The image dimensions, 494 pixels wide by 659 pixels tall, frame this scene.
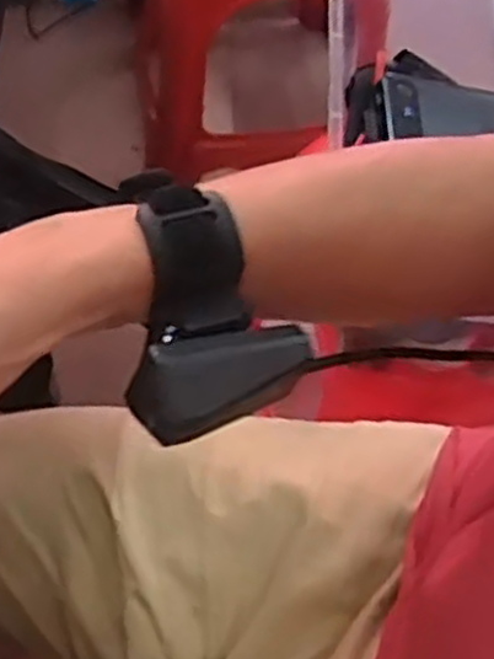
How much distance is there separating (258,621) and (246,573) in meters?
0.025

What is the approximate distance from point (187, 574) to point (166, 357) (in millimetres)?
224

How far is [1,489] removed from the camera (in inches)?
22.52

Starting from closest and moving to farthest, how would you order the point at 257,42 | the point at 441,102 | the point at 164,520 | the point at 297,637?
1. the point at 297,637
2. the point at 164,520
3. the point at 441,102
4. the point at 257,42

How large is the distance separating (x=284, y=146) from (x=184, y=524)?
31.73 inches

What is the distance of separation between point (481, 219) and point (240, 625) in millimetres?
248

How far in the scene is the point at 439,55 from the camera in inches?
59.95

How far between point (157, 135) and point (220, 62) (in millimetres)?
321

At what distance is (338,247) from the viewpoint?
371mm

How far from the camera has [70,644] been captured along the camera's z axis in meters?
0.561

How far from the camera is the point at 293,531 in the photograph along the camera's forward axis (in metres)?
0.501

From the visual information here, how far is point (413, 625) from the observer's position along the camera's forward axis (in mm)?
427

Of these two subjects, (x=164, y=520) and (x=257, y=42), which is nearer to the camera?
(x=164, y=520)

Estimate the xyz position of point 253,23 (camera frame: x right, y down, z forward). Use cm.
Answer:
(1.4, -50.4, 147.9)

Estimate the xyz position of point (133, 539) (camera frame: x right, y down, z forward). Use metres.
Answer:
(-0.065, 0.116, 0.536)

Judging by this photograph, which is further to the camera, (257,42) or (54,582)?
(257,42)

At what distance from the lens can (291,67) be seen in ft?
5.041

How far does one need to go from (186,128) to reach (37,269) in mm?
933

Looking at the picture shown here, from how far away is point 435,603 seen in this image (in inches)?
16.78

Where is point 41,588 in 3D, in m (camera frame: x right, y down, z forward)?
(-0.124, 0.152, 0.564)

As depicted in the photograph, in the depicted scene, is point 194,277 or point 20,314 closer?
point 20,314

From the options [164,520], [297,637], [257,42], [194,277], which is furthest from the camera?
[257,42]

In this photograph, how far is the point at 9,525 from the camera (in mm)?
568
